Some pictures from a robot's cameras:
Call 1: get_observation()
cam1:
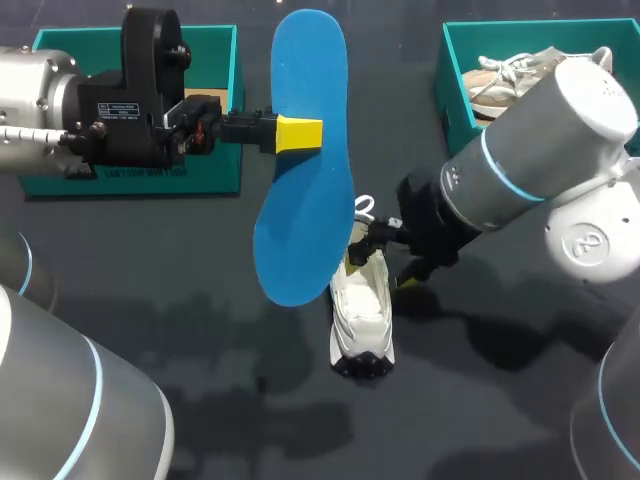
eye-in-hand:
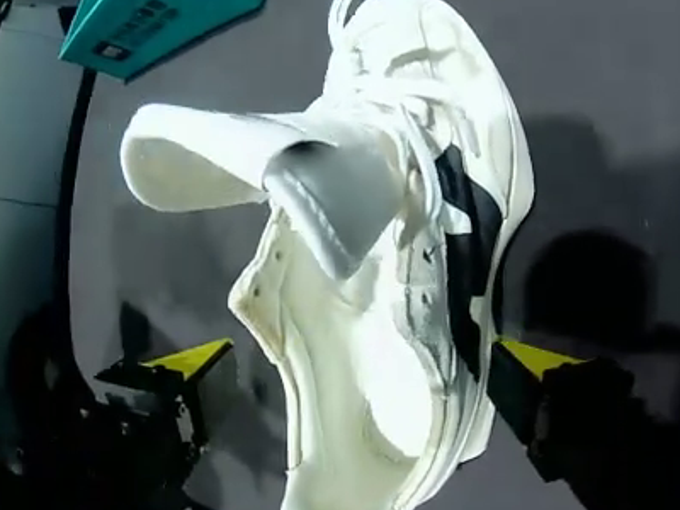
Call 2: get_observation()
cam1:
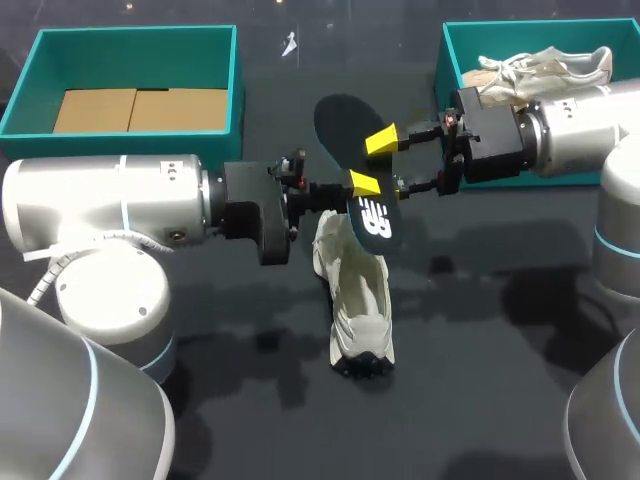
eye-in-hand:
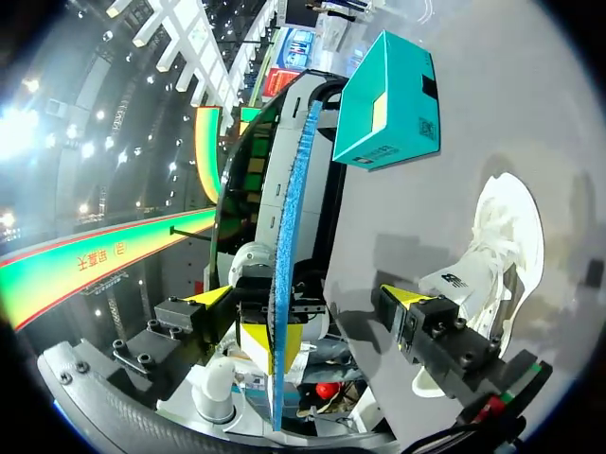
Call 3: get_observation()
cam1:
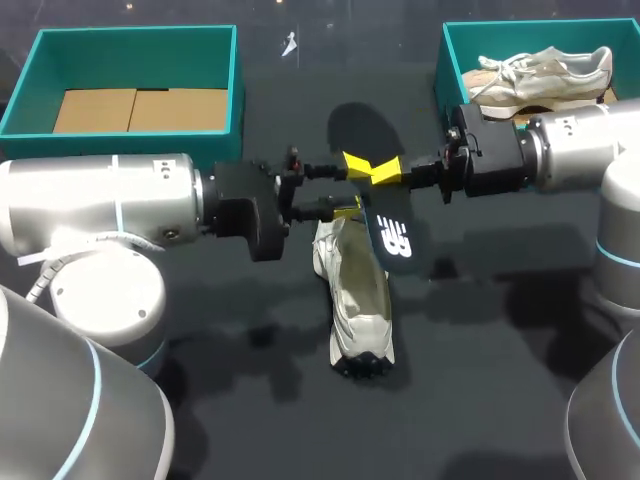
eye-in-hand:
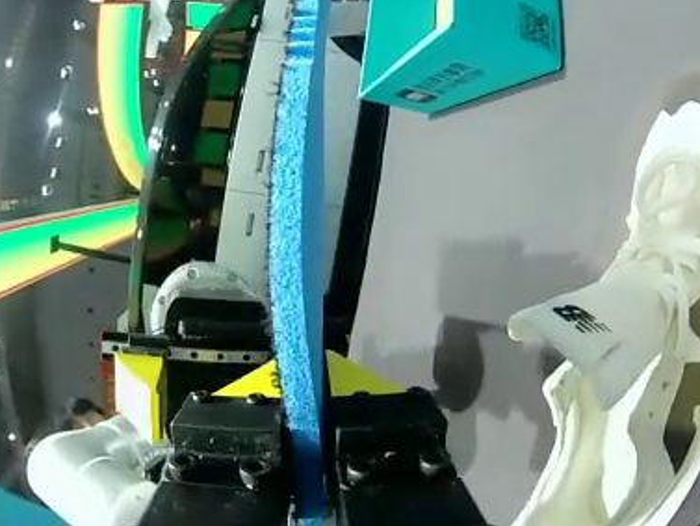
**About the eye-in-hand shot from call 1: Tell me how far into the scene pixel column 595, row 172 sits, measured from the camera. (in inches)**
~6.1 inches

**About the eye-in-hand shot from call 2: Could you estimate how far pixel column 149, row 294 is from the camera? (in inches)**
~183.8 inches

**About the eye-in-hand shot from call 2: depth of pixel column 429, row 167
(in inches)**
~14.4 inches

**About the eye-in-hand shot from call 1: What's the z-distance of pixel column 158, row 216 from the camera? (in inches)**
~15.6 inches

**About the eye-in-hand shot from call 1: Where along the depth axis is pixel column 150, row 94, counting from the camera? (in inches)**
~17.0 inches

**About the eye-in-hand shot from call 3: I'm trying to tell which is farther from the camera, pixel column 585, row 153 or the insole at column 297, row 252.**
pixel column 585, row 153

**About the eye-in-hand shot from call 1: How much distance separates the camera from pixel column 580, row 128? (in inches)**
~6.2 inches

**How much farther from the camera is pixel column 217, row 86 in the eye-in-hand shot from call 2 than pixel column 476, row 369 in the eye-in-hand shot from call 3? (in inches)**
198.6 inches

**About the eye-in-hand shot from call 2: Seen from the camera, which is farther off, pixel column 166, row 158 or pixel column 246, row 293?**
pixel column 166, row 158

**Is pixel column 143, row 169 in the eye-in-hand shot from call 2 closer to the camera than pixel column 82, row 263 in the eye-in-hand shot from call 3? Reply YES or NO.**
YES

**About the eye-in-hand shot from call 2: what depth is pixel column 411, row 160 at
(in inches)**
~17.2 inches

